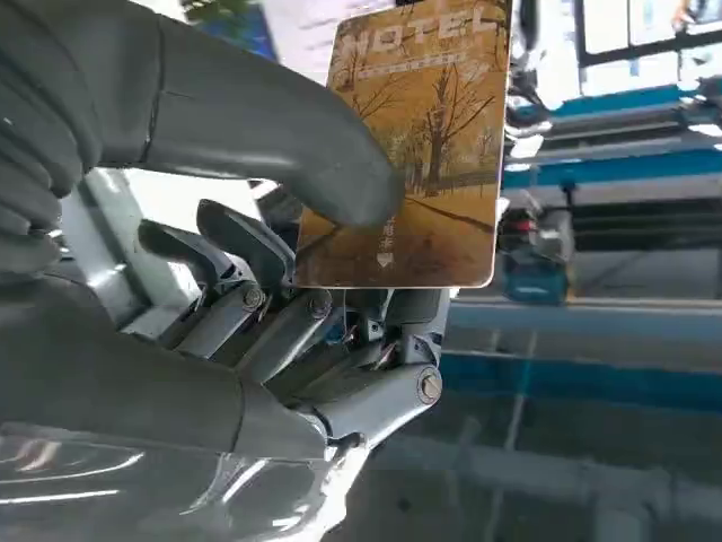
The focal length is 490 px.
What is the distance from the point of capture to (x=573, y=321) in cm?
224.7

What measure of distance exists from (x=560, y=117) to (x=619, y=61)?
1266 millimetres

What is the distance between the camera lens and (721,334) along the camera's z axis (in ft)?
6.36

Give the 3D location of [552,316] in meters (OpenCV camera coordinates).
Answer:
(0.924, 0.221, 2.291)

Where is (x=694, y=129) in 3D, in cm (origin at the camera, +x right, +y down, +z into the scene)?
(264.6, -112.6, 366.9)

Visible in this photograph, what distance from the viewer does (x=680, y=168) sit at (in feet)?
12.20

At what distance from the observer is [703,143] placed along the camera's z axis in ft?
11.74

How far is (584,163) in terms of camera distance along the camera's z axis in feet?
13.31

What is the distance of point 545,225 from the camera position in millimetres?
2056

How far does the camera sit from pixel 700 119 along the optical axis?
3568 mm

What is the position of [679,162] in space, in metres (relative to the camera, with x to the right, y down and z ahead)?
(2.542, -0.870, 3.698)

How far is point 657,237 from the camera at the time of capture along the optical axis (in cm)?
312.4

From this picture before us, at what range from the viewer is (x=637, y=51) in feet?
21.30
